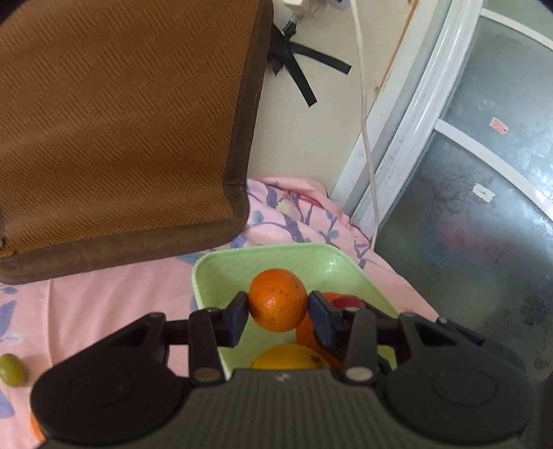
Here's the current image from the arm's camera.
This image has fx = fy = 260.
**Give me the range from the camera to the spot at (462, 80). Use a full sentence.**
In this image, the depth of the spot at (462, 80) is roughly 29.9 centimetres.

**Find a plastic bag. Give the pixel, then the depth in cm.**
I can't spot any plastic bag.

**Which sits in front relative to the camera, the spot at (448, 69) or the green tray @ (294, 256)? Use a full sentence.**
Of the spot at (448, 69) and the green tray @ (294, 256), the camera is closer to the green tray @ (294, 256).

**how far away is the spot at (69, 293) from the camera in this shot
Use a full sentence.**
Measured from the camera, the spot at (69, 293) is 17.4 centimetres away.

